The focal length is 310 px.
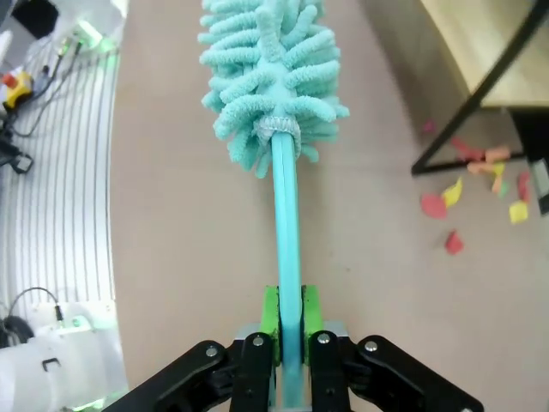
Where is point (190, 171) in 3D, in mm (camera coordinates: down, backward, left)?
(-55, -387, 94)

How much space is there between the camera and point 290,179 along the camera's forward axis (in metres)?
0.129

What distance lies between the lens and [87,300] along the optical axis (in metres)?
0.537

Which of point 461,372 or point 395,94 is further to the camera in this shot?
point 395,94

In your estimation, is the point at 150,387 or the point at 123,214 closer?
the point at 150,387

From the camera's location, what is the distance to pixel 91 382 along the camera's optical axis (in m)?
0.365

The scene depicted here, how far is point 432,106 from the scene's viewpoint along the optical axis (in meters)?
0.332

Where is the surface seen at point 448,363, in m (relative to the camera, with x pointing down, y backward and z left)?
(0.163, -0.274, -0.200)

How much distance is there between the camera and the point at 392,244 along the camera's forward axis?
31.6cm

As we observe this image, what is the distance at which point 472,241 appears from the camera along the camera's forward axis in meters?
0.293

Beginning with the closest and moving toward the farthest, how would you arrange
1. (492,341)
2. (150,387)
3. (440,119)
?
1. (150,387)
2. (492,341)
3. (440,119)

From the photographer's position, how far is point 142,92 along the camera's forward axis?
1.421ft

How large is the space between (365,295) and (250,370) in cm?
25.2

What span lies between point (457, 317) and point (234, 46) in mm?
328

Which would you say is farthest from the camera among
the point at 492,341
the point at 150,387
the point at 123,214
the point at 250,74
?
the point at 123,214

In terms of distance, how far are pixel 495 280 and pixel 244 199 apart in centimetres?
30.7

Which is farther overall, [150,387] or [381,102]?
[381,102]

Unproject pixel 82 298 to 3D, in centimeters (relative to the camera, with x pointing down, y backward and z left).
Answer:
(16.9, -54.3, 36.8)

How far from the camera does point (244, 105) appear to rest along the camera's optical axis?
129 mm

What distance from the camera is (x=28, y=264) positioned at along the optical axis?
57.3 cm

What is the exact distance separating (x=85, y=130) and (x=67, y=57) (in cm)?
29.2

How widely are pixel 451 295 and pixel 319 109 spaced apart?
27.1 cm

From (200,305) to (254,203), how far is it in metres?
0.135
